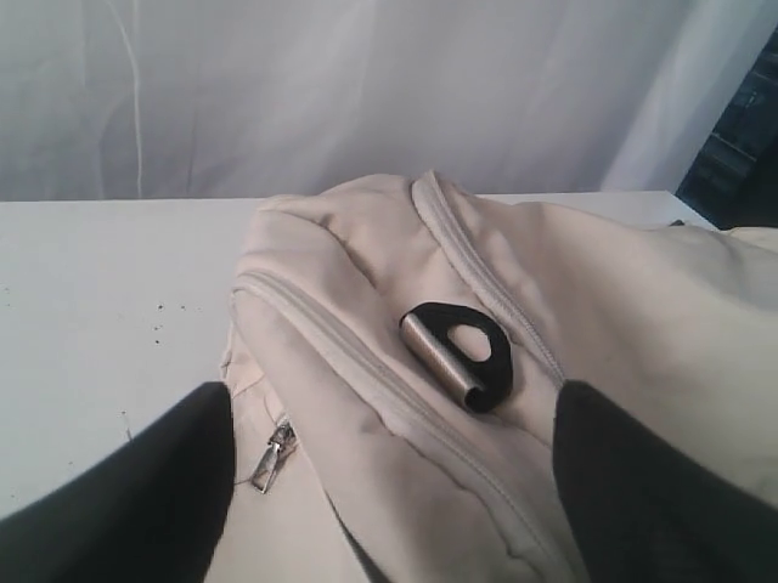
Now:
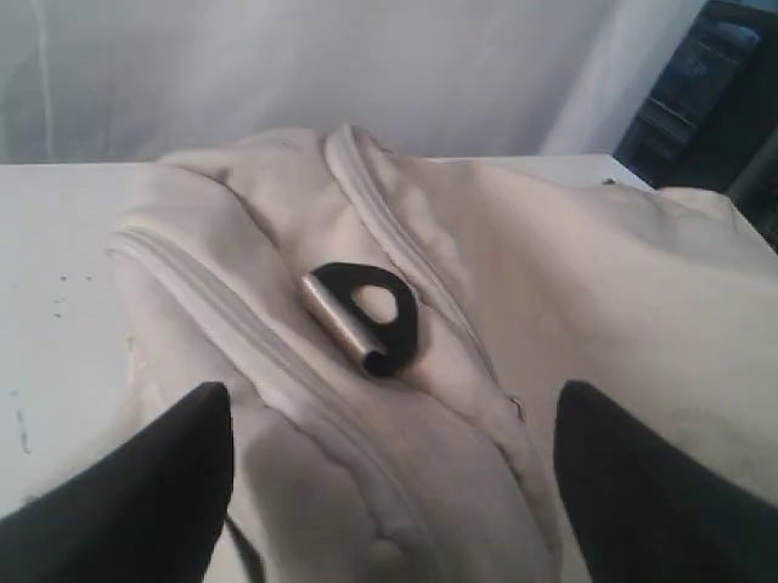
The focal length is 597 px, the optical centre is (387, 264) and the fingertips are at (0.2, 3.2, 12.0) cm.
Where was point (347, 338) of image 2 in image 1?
[449, 374]
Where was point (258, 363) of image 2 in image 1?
[381, 395]
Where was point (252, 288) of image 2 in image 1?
[364, 326]
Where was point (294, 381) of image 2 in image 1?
[415, 413]
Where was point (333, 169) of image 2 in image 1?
[422, 214]
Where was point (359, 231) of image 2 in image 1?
[449, 273]
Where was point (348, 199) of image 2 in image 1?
[437, 243]
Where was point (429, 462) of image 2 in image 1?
[539, 492]
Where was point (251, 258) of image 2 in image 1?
[357, 297]
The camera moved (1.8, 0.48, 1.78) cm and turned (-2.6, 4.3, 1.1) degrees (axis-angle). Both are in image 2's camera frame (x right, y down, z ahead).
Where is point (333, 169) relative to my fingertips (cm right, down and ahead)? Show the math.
Same point in image 1: (422, 214)
Lens distortion: small
Without the rotation = (422, 214) rotated by (2.6, -4.3, -1.1) degrees = (376, 186)
Parallax in x = 376 - 333 = 43 px
Pixels from centre = 376 - 387 = -11 px
Depth = (focal length · move right - pixels from centre · move ahead) / parallax = (597 · 1.8 - (-11) · 1.78) / 43 = (1074.6 - (-19.58)) / 43 = 1094.18 / 43 = 25.4 cm
Right of the camera = (x - centre x) · depth / focal length = (333 - 387) · 25.4 / 597 = -2.3 cm
Down from the camera = (y - centre y) · depth / focal length = (169 - 264) · 25.4 / 597 = -4.0 cm
From the fingertips = (right, down, depth) - fingertips = (-2.3, -4.0, 25.4) - (0.2, 3.2, 12.0) = (-2.5, -7.2, 13.4) cm
Would closing now pinch that exact spot? no
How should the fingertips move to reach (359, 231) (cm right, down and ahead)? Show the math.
Same point in image 1: (449, 273)
Lens distortion: small
Without the rotation = (449, 273) rotated by (2.6, -4.3, -1.1) degrees = (404, 245)
Parallax in x = 404 - 359 = 45 px
Pixels from centre = 404 - 387 = 17 px
Depth = (focal length · move right - pixels from centre · move ahead) / parallax = (597 · 1.8 - 17 · 1.78) / 45 = (1074.6 - 30.26) / 45 = 1044.34 / 45 = 23.2 cm
Right of the camera = (x - centre x) · depth / focal length = (359 - 387) · 23.2 / 597 = -1.1 cm
Down from the camera = (y - centre y) · depth / focal length = (231 - 264) · 23.2 / 597 = -1.3 cm
From the fingertips = (right, down, depth) - fingertips = (-1.1, -1.3, 23.2) - (0.2, 3.2, 12.0) = (-1.3, -4.5, 11.2) cm
Would closing now pinch that exact spot? no
